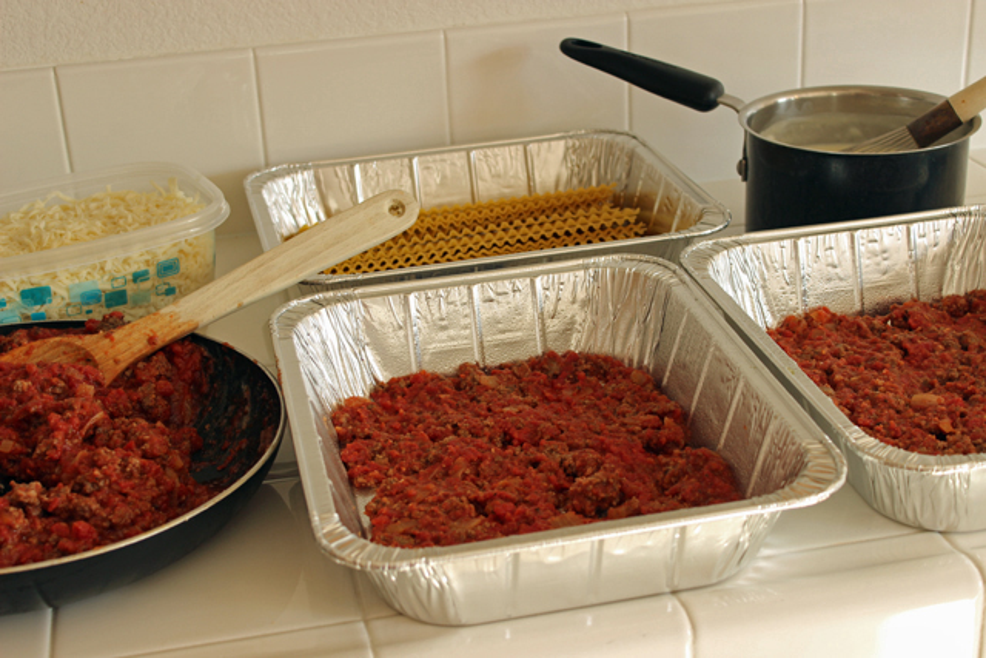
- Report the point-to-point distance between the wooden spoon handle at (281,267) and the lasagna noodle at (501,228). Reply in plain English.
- The direct distance between the wooden spoon handle at (281,267) and the lasagna noodle at (501,228) works out to 22.5 cm.
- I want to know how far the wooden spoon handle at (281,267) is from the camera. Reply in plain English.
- The distance between the camera and the wooden spoon handle at (281,267) comes out to 78.0 cm.
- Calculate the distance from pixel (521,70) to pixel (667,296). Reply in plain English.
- The distance of pixel (521,70) from pixel (667,296) is about 29.1 cm.
